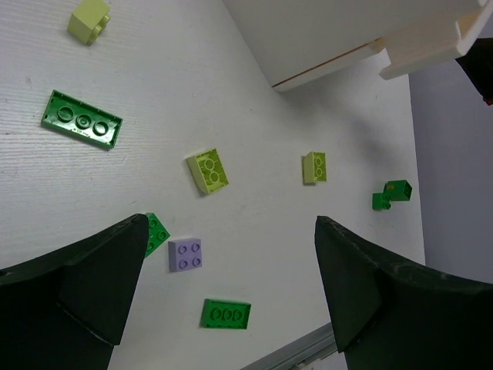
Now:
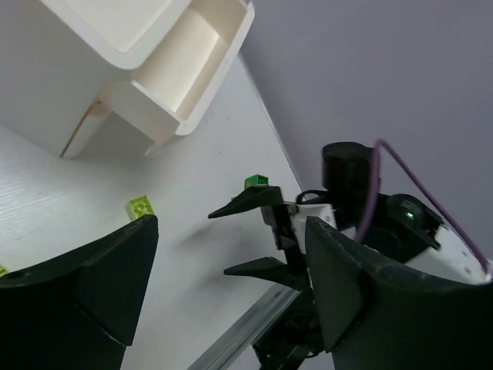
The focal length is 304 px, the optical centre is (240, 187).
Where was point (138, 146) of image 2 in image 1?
[323, 108]
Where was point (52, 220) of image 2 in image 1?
[252, 140]
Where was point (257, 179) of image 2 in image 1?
[404, 185]
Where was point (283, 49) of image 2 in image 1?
[455, 75]
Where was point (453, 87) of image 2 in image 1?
out of view
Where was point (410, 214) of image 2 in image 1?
moved
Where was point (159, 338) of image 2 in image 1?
[292, 295]
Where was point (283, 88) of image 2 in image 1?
[439, 113]
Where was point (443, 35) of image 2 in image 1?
out of view
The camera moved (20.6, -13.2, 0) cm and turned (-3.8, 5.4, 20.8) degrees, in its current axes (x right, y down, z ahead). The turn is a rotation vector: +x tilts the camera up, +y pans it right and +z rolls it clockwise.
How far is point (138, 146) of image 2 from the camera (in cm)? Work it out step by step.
In image 1: (323, 108)
Lens distortion: small
Corrected for the turn = (323, 108) rotated by (3.8, -5.4, -20.8) degrees = (258, 68)
Disparity in x = 258 - 138 = 120 px
Pixels from centre = 258 - 240 = 18 px
Depth = (focal length × move right - pixels from centre × move ahead) / disparity = (304 × 20.6 - 18 × 0) / 120 = (6262.4 - 0) / 120 = 6262.4 / 120 = 52.2 cm
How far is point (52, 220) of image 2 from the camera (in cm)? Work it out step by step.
In image 1: (252, 140)
Lens distortion: small
Corrected for the turn = (252, 140) rotated by (3.8, -5.4, -20.8) degrees = (202, 123)
Disparity in x = 202 - 52 = 150 px
Pixels from centre = 202 - 240 = -38 px
Depth = (focal length × move right - pixels from centre × move ahead) / disparity = (304 × 20.6 - (-38) × 0) / 150 = (6262.4 - 0) / 150 = 6262.4 / 150 = 41.7 cm
